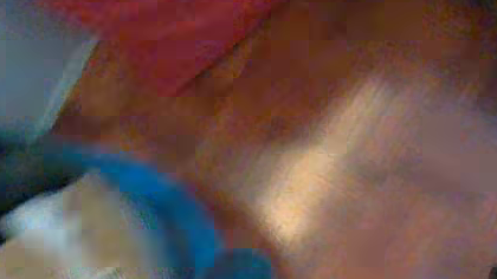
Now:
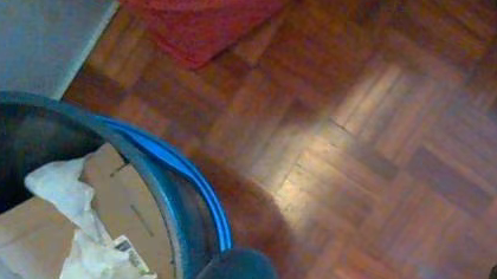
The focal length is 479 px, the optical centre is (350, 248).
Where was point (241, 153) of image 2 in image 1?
[228, 173]
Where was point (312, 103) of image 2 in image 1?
[297, 117]
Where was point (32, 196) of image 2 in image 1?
[19, 232]
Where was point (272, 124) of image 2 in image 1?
[256, 142]
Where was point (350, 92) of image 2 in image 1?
[331, 103]
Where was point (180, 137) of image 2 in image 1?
[165, 163]
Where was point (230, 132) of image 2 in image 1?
[214, 154]
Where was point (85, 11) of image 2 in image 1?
[61, 47]
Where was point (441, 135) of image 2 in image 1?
[427, 137]
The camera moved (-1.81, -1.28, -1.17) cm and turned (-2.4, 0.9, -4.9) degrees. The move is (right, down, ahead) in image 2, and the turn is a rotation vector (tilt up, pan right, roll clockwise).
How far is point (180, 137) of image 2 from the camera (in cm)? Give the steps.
In image 1: (165, 163)
Lens distortion: small
Corrected for the turn = (165, 163) rotated by (2.4, -0.9, 4.9) degrees = (164, 125)
Parallax in x = 164 - 180 = -16 px
Pixels from centre = 164 - 350 = -186 px
Depth = (focal length · move right - pixels from centre · move ahead) / parallax = (479 · (-1.81) - (-186) · (-1.17)) / (-16) = (-866.99 - 217.62) / (-16) = -1084.61 / (-16) = 67.8 cm
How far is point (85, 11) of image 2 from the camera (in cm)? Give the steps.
In image 1: (61, 47)
Lens distortion: small
Corrected for the turn = (61, 47) rotated by (2.4, -0.9, 4.9) degrees = (64, -4)
Parallax in x = 64 - 85 = -21 px
Pixels from centre = 64 - 350 = -286 px
Depth = (focal length · move right - pixels from centre · move ahead) / parallax = (479 · (-1.81) - (-286) · (-1.17)) / (-21) = (-866.99 - 334.62) / (-21) = -1201.61 / (-21) = 57.2 cm
